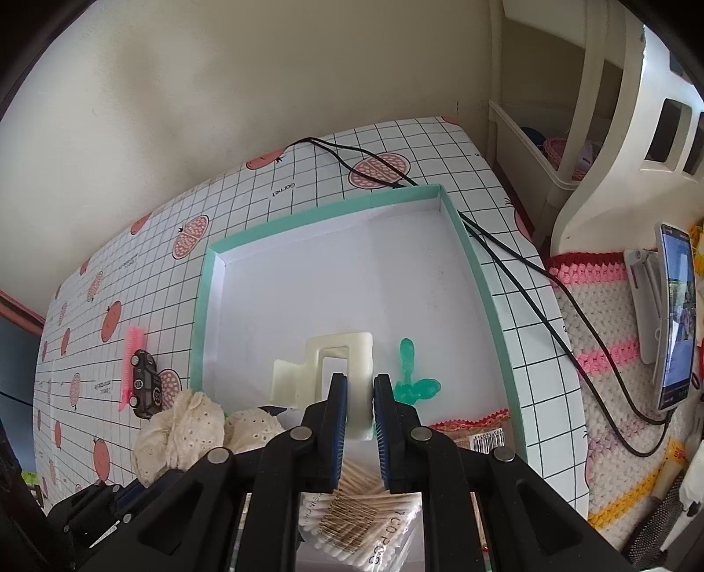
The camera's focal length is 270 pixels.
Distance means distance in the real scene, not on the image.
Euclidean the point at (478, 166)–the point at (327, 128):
25.2 centimetres
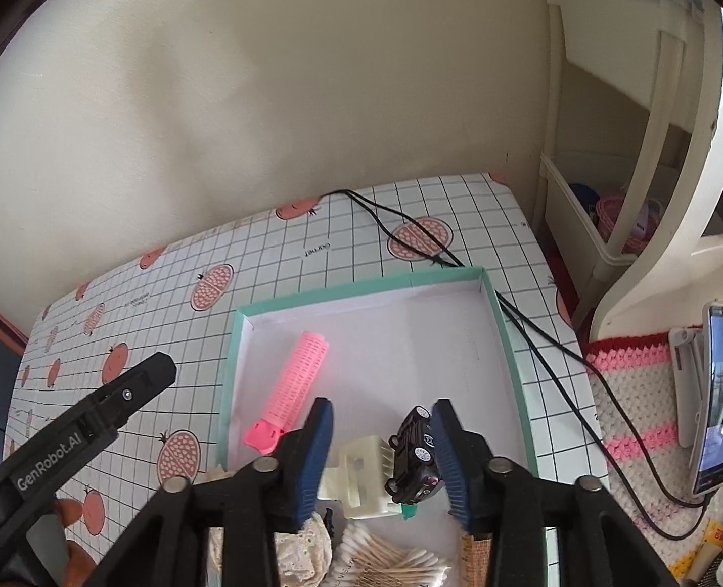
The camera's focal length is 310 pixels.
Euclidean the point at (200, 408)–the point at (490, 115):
50.0 centimetres
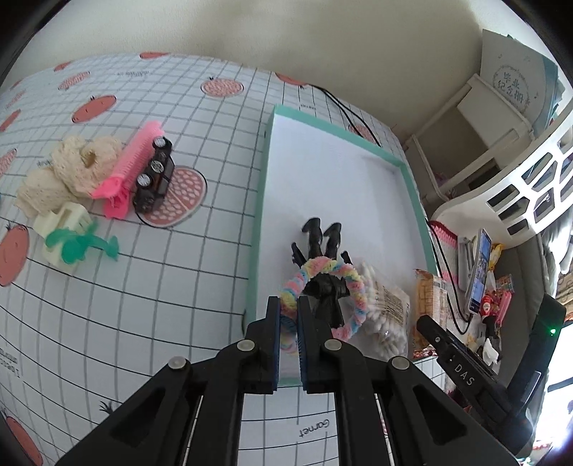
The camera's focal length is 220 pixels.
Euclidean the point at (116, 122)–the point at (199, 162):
15.8 centimetres
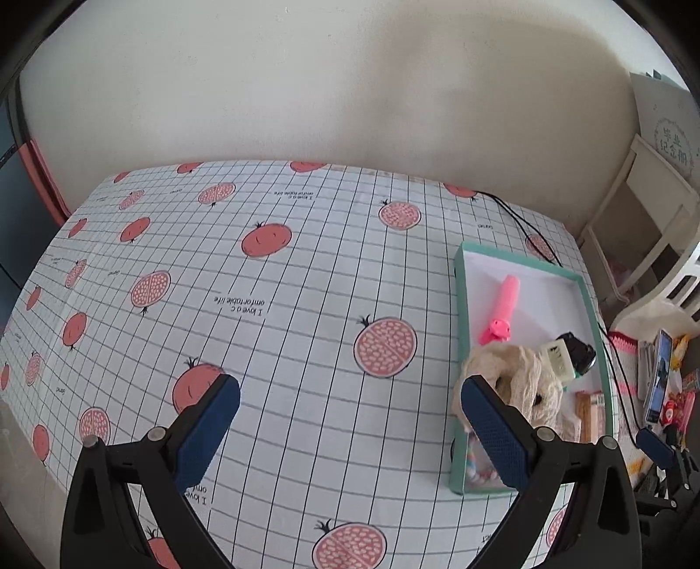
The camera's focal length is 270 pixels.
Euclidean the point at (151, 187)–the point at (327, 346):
54.8 centimetres
